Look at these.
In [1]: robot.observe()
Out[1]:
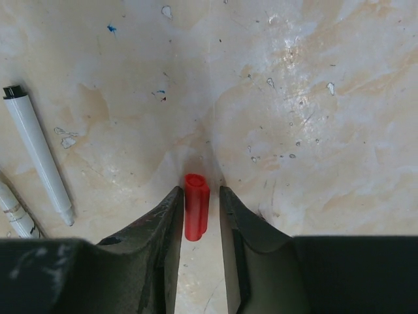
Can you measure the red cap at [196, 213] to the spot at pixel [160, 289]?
71 millimeters.
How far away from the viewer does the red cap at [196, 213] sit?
145 millimeters.
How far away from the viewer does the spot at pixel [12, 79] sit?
123 millimeters.
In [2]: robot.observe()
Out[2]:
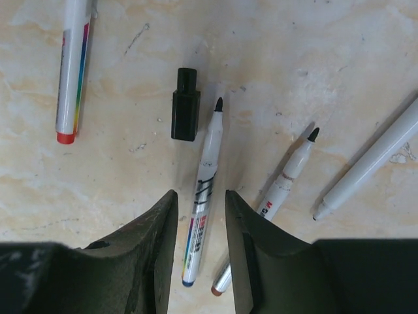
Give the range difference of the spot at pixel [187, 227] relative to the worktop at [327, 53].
55 millimeters.
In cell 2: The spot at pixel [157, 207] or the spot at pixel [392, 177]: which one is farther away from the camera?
The spot at pixel [392, 177].
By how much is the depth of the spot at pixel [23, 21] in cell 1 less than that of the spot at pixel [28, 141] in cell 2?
39 millimeters.
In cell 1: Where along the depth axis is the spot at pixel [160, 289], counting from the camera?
75 millimeters.
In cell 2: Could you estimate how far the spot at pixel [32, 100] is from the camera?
140 millimeters.
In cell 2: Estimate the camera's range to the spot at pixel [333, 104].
124 millimeters.
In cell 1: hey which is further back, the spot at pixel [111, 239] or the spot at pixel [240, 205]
The spot at pixel [240, 205].
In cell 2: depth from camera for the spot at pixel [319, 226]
157 millimeters.
